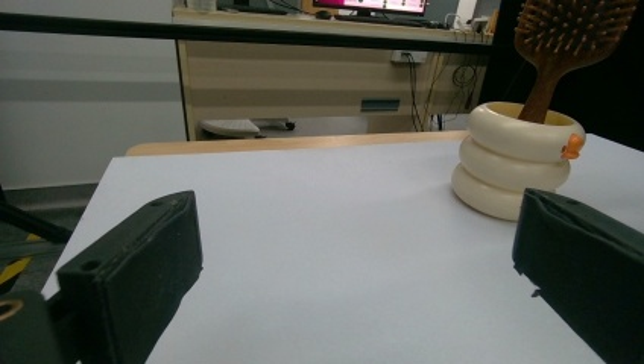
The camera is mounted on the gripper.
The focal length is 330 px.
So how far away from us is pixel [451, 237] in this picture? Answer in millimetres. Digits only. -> 293
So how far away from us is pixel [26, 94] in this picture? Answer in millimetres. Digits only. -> 1106
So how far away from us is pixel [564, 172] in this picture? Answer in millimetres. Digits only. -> 301
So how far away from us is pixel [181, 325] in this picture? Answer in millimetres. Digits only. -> 191
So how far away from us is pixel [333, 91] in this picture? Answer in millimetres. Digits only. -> 1512
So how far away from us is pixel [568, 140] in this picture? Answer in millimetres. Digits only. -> 277
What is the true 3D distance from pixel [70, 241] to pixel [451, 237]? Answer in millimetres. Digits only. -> 308
